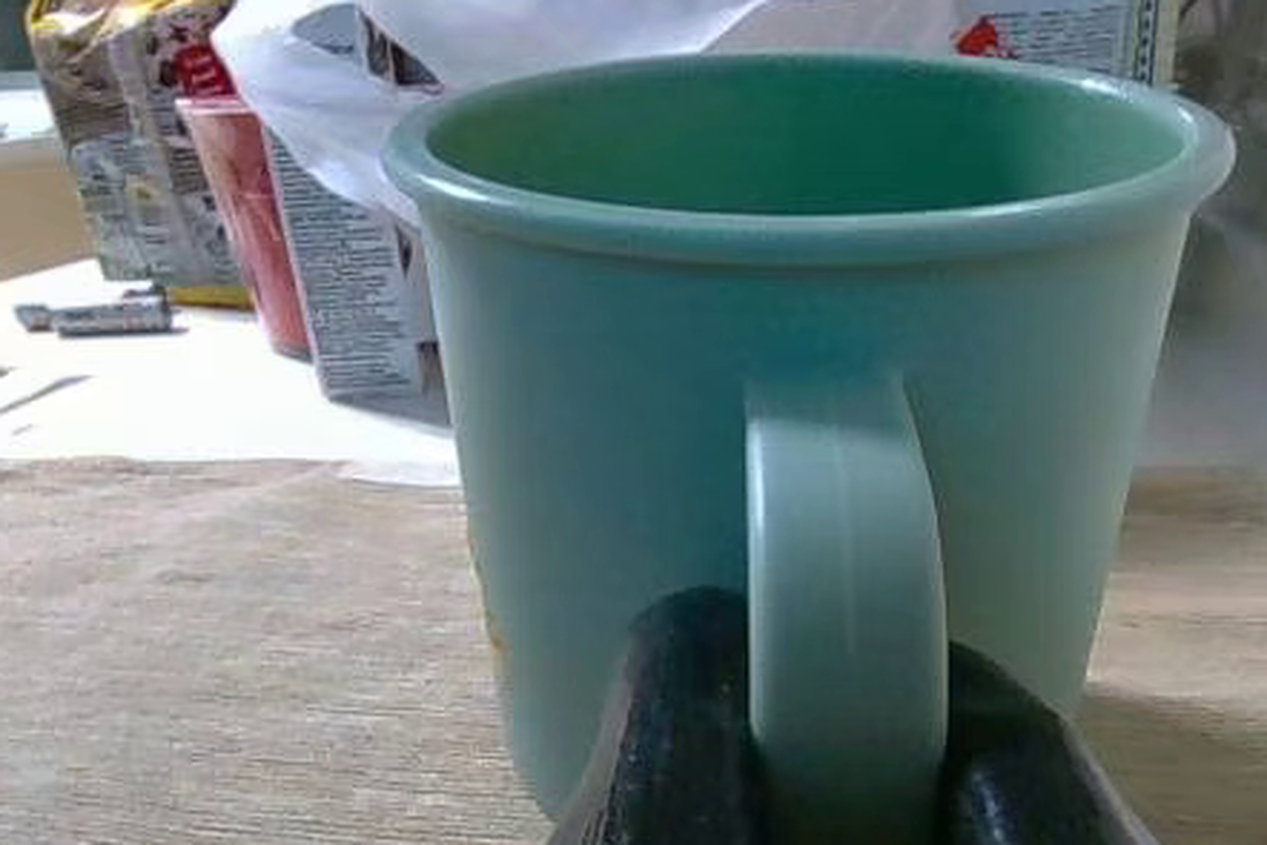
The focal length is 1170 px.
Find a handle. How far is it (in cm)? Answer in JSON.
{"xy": [849, 637], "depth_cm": 7.0}
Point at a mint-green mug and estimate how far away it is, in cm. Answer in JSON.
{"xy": [806, 322], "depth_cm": 8.9}
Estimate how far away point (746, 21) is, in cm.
25.1
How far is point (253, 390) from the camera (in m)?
0.37
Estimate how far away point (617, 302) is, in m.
0.09
